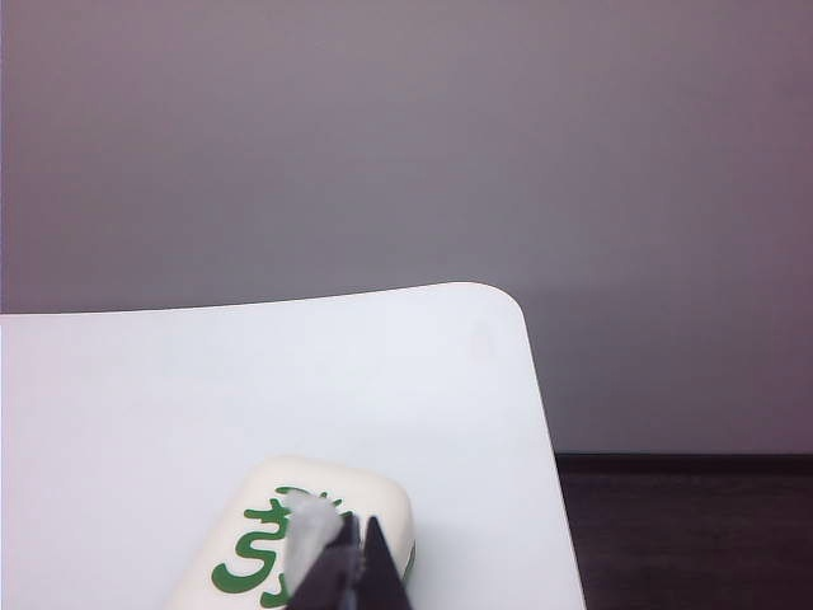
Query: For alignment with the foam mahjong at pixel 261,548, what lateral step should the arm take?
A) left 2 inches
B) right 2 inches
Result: A
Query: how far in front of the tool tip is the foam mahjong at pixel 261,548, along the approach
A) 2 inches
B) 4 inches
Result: B
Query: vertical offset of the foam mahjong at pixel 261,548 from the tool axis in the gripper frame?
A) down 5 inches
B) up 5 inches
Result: A
